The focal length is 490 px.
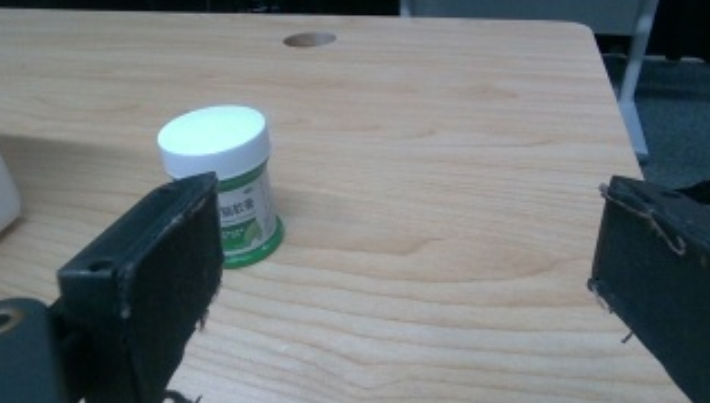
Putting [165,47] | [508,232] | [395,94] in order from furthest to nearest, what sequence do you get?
1. [165,47]
2. [395,94]
3. [508,232]

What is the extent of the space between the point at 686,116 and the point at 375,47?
5.677 ft

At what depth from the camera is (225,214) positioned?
0.183m

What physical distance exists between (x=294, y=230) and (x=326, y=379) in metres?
0.078

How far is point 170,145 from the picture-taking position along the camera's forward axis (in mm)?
173

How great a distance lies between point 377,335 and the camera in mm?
167

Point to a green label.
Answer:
[228,188]

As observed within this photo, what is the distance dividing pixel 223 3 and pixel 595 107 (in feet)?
6.927

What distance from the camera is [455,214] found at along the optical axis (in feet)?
0.719

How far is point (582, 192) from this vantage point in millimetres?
228

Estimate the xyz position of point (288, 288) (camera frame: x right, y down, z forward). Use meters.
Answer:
(-0.025, 0.033, 0.187)

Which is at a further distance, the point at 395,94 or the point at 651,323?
the point at 395,94

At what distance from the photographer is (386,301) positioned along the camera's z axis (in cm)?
17.9

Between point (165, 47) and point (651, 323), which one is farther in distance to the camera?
point (165, 47)

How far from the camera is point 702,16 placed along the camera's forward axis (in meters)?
1.995

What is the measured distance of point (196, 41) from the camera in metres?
0.465

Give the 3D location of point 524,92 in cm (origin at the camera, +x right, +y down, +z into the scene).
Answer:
(11.5, -7.5, 32.5)

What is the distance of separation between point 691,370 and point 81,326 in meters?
0.086
